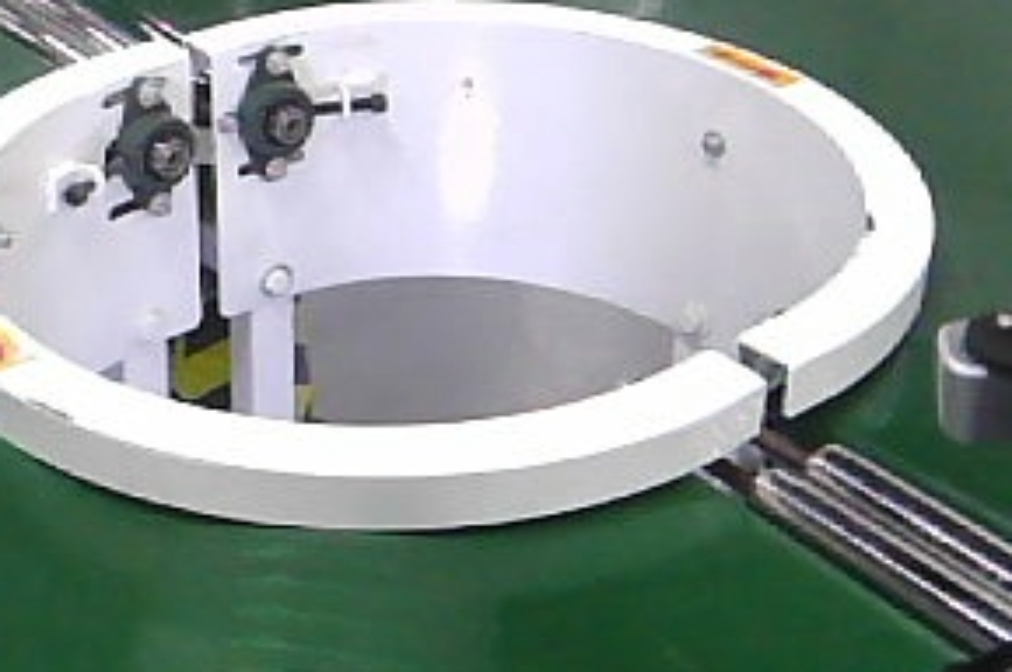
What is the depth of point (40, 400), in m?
0.861
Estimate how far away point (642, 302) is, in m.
1.355
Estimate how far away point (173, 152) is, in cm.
123.2
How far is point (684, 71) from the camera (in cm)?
125.9
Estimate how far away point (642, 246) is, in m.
1.332
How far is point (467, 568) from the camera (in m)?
0.803
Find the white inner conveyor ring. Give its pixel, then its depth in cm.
(358, 264), 140.5 cm
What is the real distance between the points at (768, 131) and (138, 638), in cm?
62.9
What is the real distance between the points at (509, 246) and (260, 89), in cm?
25.2
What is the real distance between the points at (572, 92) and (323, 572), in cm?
61.0
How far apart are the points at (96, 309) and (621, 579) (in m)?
0.566
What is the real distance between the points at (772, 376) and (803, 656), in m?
0.171
